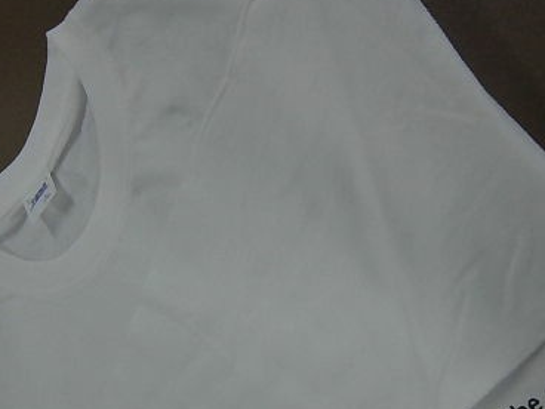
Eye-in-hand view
<question>How far is point x=419, y=111 from me, looking through this camera? Use centimetres. Digits only.</question>
<answer>31.5</answer>
<question>distance camera point x=187, y=171
Use centimetres. Digits only.</question>
<answer>39.1</answer>
<question>please estimate depth for point x=366, y=317
Use centimetres. Digits only.</question>
<answer>33.9</answer>
<question>Tell me how far into the scene point x=200, y=254 sits, measured from the camera. Use centimetres. Digits only.</question>
<answer>39.1</answer>
<question>How far does point x=200, y=254 sit from point x=271, y=64? Use centimetres. Digits only.</question>
<answer>11.4</answer>
<question>What is the distance between the camera and point x=459, y=396? Use centimetres. Digits only.</question>
<answer>31.7</answer>
<question>Measure how far point x=366, y=317 and point x=156, y=375 are from each other. Use centimetres. Digits only.</question>
<answer>14.8</answer>
